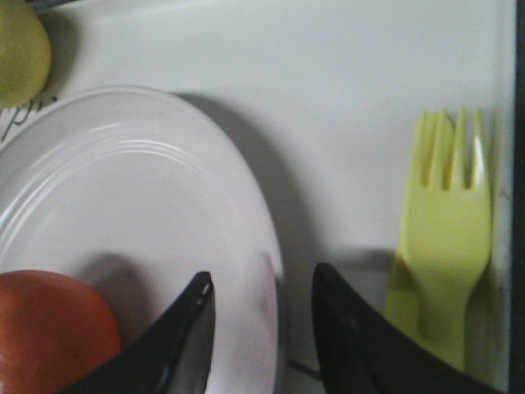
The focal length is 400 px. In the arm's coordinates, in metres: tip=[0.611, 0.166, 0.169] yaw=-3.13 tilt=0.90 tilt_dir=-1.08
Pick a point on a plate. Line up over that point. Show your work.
Plate: at (130, 196)
Spot straight below the gripper: (286, 301)
Gap right in the image ≈ -0.074 m
Gap up in the image ≈ 0.052 m
Image right, in the arm's axes = (cos(yaw), sin(yaw)) = (cos(-3.13), sin(-3.13)) = (-1.000, -0.012)
Image up, in the arm's axes = (-sin(yaw), cos(yaw)) = (0.012, -1.000)
Move = gap right × image right + gap up × image up = -0.074 × (-1.000, -0.012) + 0.052 × (0.012, -1.000) = (0.075, -0.051) m
New position = tip + move = (0.611, 0.166) + (0.075, -0.051) = (0.686, 0.115) m
Distance to move = √(0.075² + (-0.051)²) = 0.091 m
Already lined up (within 0.02 m)? 0.091 ≥ 0.02, so no
